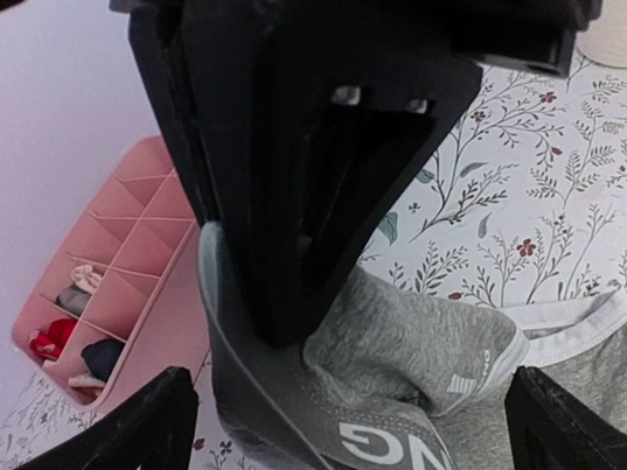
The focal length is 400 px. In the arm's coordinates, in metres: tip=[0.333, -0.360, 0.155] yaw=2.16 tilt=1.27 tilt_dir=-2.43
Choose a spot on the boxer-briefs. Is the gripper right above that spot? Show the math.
Boxer-briefs: at (390, 351)
Where the gripper would land: (443, 455)
Gap right in the picture ≈ 0.007 m, ignoring height (the point only appears left of the landing spot because of the viewpoint)
Gap up in the picture ≈ 0.017 m
Picture right, in the arm's axes = (cos(yaw), sin(yaw)) = (cos(2.16), sin(2.16)) = (-0.556, 0.831)
Picture up, in the arm's axes = (-sin(yaw), cos(yaw)) = (-0.831, -0.556)
Move = gap right × picture right + gap up × picture up = 0.007 × (-0.556, 0.831) + 0.017 × (-0.831, -0.556) = (-0.018, -0.004) m
New position = tip + move = (0.333, -0.360) + (-0.018, -0.004) = (0.315, -0.364) m
Distance to move = √((-0.018)² + (-0.004)²) = 0.018 m
Lined up (within 0.02 m)? 0.018 < 0.02, so yes
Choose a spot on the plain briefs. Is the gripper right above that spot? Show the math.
Plain briefs: at (615, 378)
Where the gripper would land: (443, 455)
Gap right in the picture ≈ 0.103 m
Gap up in the picture ≈ 0.018 m
Picture right, in the arm's axes = (cos(yaw), sin(yaw)) = (cos(2.16), sin(2.16)) = (-0.556, 0.831)
Picture up, in the arm's axes = (-sin(yaw), cos(yaw)) = (-0.831, -0.556)
Move = gap right × picture right + gap up × picture up = 0.103 × (-0.556, 0.831) + 0.018 × (-0.831, -0.556) = (-0.072, 0.076) m
New position = tip + move = (0.333, -0.360) + (-0.072, 0.076) = (0.261, -0.284) m
Distance to move = √((-0.072)² + 0.076²) = 0.105 m
Lined up (within 0.02 m)? 0.105 ≥ 0.02, so no
